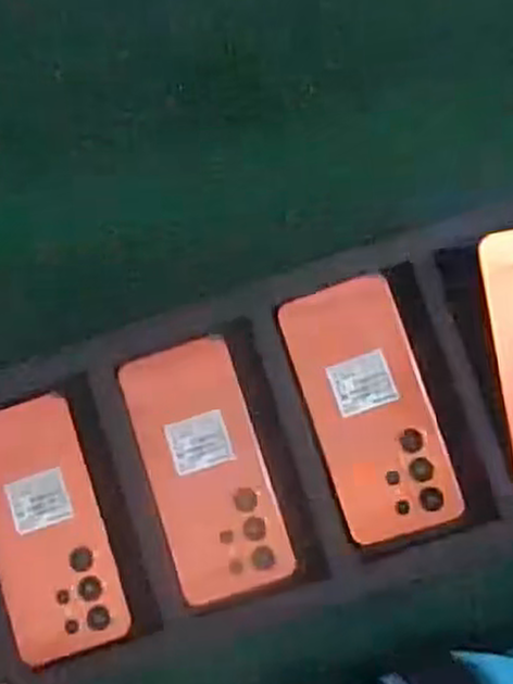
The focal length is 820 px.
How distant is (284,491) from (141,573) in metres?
0.109

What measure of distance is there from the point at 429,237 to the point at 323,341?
10.2 centimetres

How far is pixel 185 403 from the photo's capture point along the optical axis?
56.3 centimetres

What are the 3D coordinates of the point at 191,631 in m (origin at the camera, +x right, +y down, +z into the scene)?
(-0.042, 0.189, 0.547)

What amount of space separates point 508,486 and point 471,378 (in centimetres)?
7.3

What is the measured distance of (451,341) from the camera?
1.788ft

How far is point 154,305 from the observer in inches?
22.24

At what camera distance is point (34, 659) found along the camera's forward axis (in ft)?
1.798

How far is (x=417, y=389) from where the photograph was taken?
1.780ft

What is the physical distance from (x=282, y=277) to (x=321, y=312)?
0.116 ft

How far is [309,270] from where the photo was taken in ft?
1.814

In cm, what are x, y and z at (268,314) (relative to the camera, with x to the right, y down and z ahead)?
(0.9, -1.9, 55.4)

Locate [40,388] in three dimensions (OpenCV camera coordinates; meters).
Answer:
(-0.147, 0.031, 0.567)

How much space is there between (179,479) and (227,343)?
0.318 feet

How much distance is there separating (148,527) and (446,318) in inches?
9.61

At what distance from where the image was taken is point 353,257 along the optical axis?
0.553 meters

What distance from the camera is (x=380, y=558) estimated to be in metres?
0.543

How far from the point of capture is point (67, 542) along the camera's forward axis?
0.559 meters
